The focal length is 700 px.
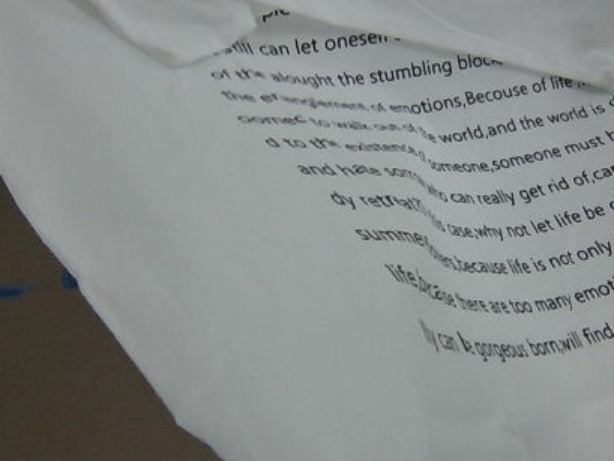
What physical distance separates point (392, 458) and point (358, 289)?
0.058 meters

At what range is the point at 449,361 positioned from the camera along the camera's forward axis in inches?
9.32

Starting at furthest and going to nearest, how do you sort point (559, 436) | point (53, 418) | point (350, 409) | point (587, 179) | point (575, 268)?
1. point (53, 418)
2. point (587, 179)
3. point (575, 268)
4. point (559, 436)
5. point (350, 409)

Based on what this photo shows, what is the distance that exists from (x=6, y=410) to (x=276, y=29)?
0.217 m

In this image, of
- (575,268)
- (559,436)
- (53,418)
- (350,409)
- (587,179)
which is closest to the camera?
(350,409)

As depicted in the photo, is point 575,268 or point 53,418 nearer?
point 575,268

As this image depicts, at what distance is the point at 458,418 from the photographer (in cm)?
22.4

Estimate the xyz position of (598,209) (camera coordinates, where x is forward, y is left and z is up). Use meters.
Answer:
(0.296, -0.124, 0.009)

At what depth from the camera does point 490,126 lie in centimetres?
32.1

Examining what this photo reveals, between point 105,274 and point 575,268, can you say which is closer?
point 105,274

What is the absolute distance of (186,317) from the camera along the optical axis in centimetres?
22.3

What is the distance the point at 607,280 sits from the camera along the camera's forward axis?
0.903ft

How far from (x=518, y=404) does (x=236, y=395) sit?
9.7 cm

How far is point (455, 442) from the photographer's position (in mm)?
219

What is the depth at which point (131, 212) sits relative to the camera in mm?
242

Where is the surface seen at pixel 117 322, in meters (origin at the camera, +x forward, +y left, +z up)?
(0.225, 0.060, -0.029)

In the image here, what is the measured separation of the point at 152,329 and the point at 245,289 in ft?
0.105

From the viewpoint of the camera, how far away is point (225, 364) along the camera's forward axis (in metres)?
0.214

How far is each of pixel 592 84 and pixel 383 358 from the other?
0.659 ft

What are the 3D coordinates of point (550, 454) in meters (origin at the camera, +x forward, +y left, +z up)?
(0.231, -0.081, -0.074)

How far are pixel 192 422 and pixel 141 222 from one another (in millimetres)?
71

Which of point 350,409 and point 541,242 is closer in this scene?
point 350,409

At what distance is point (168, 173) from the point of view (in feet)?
0.821
